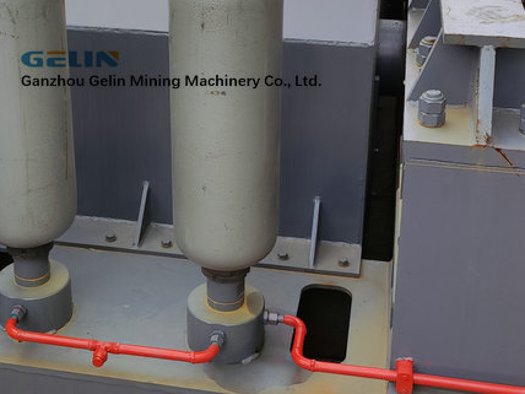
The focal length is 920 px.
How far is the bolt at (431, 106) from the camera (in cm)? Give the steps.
Edges: (431, 89), (431, 128)
Real size ≈ 7.7 cm
Size in pixels = 128 - 89 = 39 px
Distance from the camera = focal length × real size / size in pixels = 920 × 7.7 / 39 = 181.6 cm
